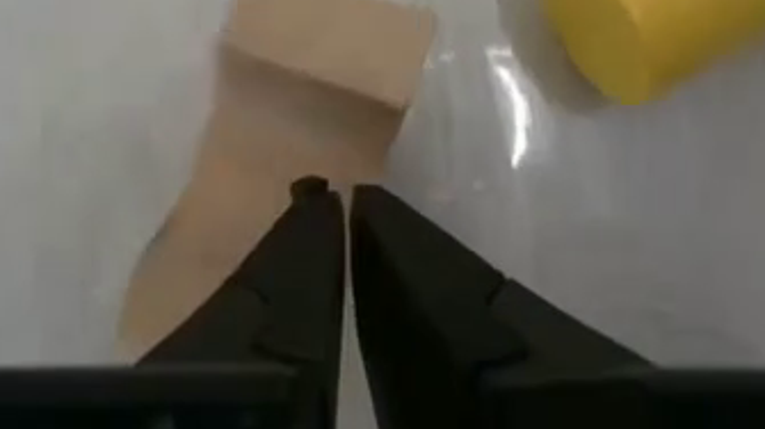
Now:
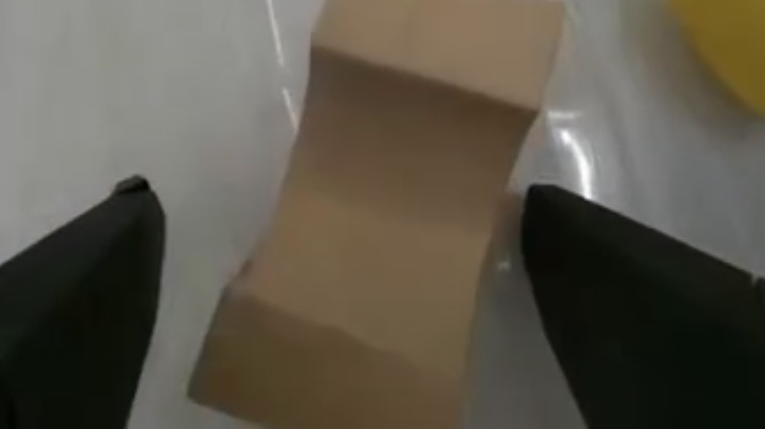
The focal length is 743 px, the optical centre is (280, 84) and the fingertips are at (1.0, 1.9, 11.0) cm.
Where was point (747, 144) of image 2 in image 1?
[601, 115]
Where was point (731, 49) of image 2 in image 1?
[582, 39]
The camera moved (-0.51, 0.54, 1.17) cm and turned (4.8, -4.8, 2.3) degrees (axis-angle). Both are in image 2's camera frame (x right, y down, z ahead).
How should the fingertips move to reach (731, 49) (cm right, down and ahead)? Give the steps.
Match in image 1: (582, 39)
Lens distortion: small
Without the rotation = (582, 39) rotated by (-4.8, 4.8, -2.3) degrees = (656, 87)
Disparity in x = 656 - 731 = -75 px
Pixels from centre = 656 - 280 = 376 px
Depth = (focal length · move right - pixels from centre · move ahead) / disparity = (743 · (-0.51) - 376 · 1.17) / (-75) = (-378.93 - 439.92) / (-75) = -818.85 / (-75) = 10.9 cm
Right of the camera = (x - centre x) · depth / focal length = (731 - 280) · 10.9 / 743 = 6.6 cm
Down from the camera = (y - centre y) · depth / focal length = (49 - 84) · 10.9 / 743 = -0.5 cm
Offset = (right, down, depth) - fingertips = (6.6, -0.5, 10.9) - (1.0, 1.9, 11.0) = (5.6, -2.4, -0.1) cm
Between the fingers? no
